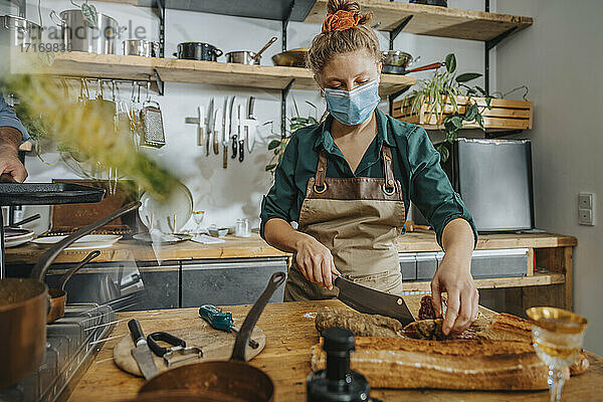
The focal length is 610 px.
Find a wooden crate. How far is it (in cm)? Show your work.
Location: (490, 117)
Edge pixels: (392, 112), (533, 115)
Span in pixels = √((533 - 392)² + (115 - 112)²) = 141 px
Real span ≈ 66.3 cm
Distance from the camera = focal length · real span / span in pixels = 610 · 66.3 / 141 = 286.8 cm
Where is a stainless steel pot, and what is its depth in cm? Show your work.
Location: (87, 32)
Edge pixels: (50, 16), (117, 40)
Span in pixels = √((117 - 50)² + (40 - 16)²) = 71 px
Real span ≈ 28.1 cm
Distance from the camera = focal length · real span / span in pixels = 610 · 28.1 / 71 = 241.4 cm
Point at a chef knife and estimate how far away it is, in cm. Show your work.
Location: (373, 300)
Edge pixels: (335, 284), (414, 319)
Span in pixels = √((414 - 335)² + (319 - 284)²) = 86 px
Real span ≈ 21.2 cm
Distance from the camera = focal length · real span / span in pixels = 610 · 21.2 / 86 = 150.4 cm
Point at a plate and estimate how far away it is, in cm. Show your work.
Location: (82, 241)
Edge pixels: (32, 242), (121, 237)
Span in pixels = √((121 - 32)² + (242 - 237)²) = 89 px
Real span ≈ 29.7 cm
Distance from the camera = focal length · real span / span in pixels = 610 · 29.7 / 89 = 203.6 cm
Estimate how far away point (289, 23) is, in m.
2.96
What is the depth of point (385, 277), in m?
1.83
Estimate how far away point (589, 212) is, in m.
2.57
